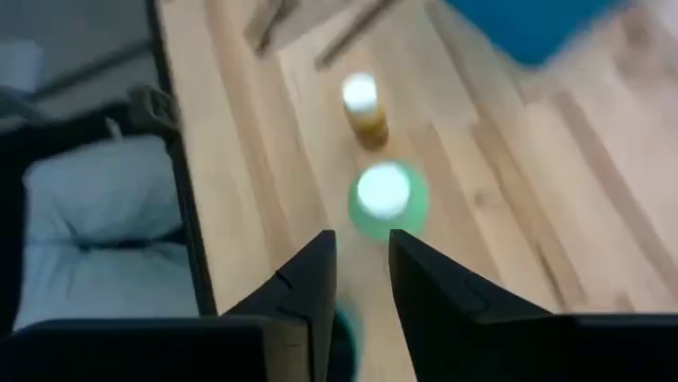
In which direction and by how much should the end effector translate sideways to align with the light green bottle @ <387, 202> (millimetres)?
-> Right: 15 millimetres
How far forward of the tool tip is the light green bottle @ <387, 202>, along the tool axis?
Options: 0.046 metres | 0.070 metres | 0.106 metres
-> 0.070 metres
